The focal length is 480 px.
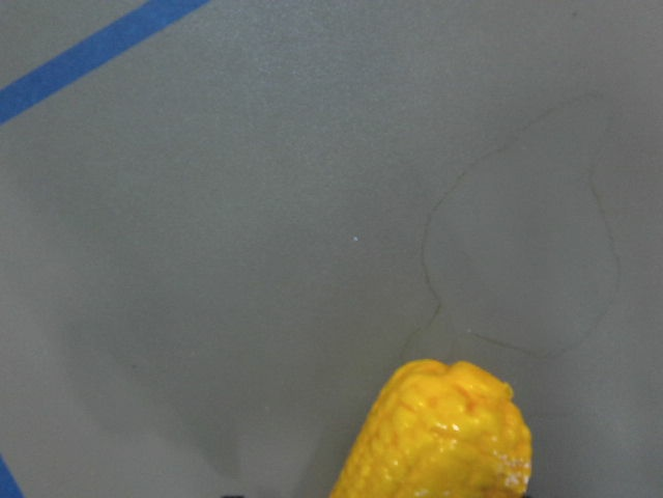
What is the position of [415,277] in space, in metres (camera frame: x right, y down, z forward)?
(0.029, 0.010, 0.162)

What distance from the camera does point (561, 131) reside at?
15.5cm

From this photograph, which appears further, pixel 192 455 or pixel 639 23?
pixel 192 455

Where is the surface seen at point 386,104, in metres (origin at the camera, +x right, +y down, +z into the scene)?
(0.018, -0.047, 0.158)

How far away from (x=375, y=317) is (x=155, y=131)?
0.324ft

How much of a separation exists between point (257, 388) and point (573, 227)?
0.395 feet

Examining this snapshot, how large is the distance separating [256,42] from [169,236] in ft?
0.24

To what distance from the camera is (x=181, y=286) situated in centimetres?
16.7

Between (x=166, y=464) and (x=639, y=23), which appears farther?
(x=166, y=464)

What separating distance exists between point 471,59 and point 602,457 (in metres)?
0.14

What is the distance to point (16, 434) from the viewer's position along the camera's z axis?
0.18 m

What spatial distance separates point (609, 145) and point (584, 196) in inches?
0.71

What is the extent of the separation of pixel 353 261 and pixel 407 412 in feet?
0.17

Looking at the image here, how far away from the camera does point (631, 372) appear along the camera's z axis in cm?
16.0

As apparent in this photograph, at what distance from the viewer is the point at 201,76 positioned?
0.16 m

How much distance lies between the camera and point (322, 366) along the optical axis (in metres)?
0.17

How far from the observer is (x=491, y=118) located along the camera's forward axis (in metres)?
0.16

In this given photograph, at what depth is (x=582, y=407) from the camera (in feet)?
0.53

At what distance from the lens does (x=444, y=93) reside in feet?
0.51

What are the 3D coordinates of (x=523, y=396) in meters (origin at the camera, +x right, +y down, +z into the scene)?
(0.066, 0.051, 0.163)
